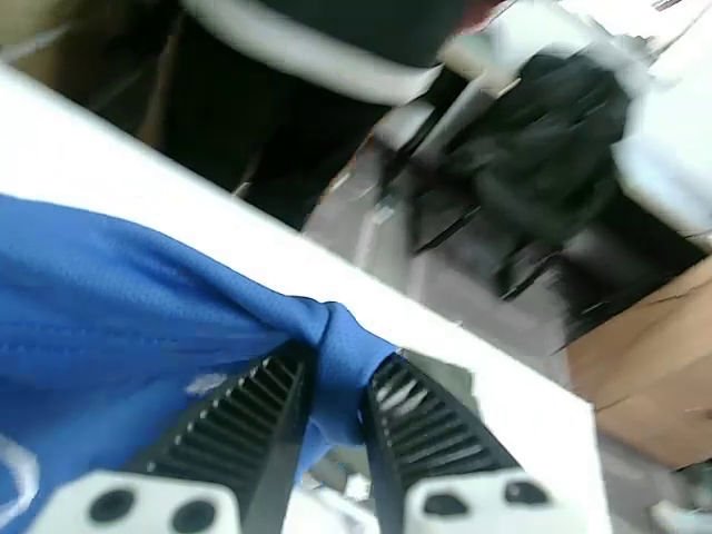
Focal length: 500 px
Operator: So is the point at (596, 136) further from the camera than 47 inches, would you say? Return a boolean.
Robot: True
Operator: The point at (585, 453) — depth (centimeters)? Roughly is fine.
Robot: Roughly 61 centimeters
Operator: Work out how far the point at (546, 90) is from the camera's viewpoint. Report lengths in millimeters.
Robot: Roughly 1710 millimeters
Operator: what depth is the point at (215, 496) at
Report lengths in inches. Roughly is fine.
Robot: Roughly 3 inches
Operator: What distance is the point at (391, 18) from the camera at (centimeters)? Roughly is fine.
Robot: Roughly 63 centimeters
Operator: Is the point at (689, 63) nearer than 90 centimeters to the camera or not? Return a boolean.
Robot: False
